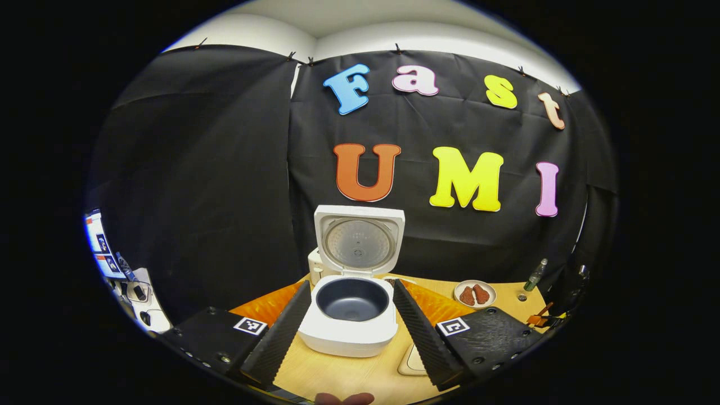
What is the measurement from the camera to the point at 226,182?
577mm

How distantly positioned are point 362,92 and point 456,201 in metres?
0.712

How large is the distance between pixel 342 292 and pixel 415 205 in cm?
48.6

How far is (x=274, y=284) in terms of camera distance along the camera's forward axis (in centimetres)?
80.1

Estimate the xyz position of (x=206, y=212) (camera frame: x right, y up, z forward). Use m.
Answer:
(-0.593, -0.031, 0.505)

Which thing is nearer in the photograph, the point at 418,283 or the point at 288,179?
the point at 418,283

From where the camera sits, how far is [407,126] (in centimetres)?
68.2

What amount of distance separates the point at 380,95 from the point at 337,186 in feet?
1.751

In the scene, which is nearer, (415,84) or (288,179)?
(415,84)

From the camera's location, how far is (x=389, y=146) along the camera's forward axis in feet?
2.369

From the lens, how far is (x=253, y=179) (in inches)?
27.04

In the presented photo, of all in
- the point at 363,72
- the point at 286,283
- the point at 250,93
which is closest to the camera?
the point at 250,93

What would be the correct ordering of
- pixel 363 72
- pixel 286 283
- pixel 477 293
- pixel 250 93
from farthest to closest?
1. pixel 286 283
2. pixel 363 72
3. pixel 250 93
4. pixel 477 293

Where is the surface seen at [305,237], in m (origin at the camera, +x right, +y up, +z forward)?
(-0.290, -0.198, 0.921)

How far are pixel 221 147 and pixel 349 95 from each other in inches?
25.08

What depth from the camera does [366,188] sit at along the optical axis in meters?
0.783

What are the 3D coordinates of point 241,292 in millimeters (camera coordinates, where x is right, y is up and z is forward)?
(-572, -479, 626)

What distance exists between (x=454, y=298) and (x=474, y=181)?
0.532 m

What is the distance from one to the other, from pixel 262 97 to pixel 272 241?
2.675 feet

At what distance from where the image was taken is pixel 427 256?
738 millimetres

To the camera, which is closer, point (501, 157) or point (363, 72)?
point (501, 157)

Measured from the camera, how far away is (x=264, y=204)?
75.0cm

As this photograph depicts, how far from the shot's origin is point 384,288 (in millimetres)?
442
